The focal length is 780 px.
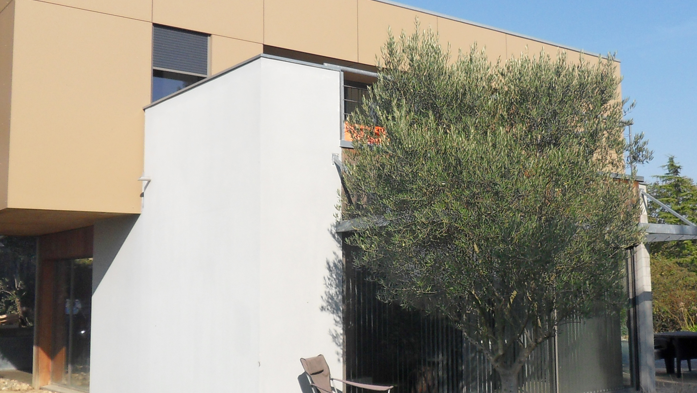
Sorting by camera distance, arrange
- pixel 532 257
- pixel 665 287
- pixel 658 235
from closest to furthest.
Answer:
pixel 532 257 < pixel 658 235 < pixel 665 287

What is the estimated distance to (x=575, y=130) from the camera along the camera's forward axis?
7.34 m

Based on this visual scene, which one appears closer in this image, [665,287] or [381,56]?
[381,56]

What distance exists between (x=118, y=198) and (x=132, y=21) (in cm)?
246

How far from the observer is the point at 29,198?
10.2 m

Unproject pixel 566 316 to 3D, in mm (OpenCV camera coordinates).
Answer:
(2107, 1160, 7329)

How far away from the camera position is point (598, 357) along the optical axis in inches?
445

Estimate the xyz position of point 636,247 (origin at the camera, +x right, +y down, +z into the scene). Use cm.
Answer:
(425, 76, 1109)

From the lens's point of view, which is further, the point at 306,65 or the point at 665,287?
the point at 665,287

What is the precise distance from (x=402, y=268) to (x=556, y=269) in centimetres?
142

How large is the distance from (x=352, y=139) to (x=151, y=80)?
4194 millimetres

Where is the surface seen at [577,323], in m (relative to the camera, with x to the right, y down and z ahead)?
(3.29, 1.83, 10.90)

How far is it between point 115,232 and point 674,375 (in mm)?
9734

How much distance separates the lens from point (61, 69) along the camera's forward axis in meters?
10.5

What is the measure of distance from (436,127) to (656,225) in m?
3.23

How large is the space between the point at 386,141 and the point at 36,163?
5091 mm

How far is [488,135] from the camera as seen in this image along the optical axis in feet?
23.1

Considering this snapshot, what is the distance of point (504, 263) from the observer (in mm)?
6728

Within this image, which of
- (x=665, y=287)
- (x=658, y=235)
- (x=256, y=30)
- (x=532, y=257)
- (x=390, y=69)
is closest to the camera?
(x=532, y=257)

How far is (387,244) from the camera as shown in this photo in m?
7.26

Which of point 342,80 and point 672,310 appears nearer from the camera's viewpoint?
point 342,80

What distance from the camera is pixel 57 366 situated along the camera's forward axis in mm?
14225

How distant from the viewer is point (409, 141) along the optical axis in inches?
275
